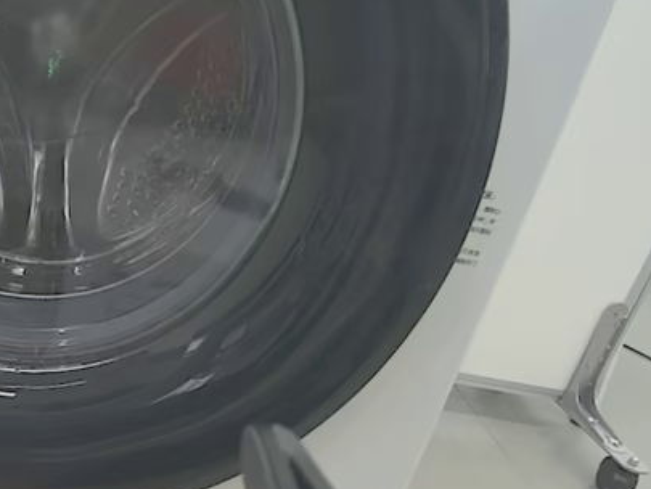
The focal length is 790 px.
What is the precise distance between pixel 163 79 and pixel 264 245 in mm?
102

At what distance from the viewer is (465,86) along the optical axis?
406 mm

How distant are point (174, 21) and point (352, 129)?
10.5cm

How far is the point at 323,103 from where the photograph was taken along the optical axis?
41.1 cm

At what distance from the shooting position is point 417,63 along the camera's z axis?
0.403 metres

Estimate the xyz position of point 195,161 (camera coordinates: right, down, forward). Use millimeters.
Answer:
(-70, -46, 441)

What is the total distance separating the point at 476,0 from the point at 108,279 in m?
0.232

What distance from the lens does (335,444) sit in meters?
0.497

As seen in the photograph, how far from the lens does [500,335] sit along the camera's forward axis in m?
1.209

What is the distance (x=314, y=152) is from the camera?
418 mm

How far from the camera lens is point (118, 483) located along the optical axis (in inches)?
17.03

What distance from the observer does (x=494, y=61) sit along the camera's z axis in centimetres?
40.6

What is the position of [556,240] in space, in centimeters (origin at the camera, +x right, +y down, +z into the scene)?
(29.4, 0.1, 116.5)

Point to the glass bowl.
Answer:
[28, 58]

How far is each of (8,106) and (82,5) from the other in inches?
2.63
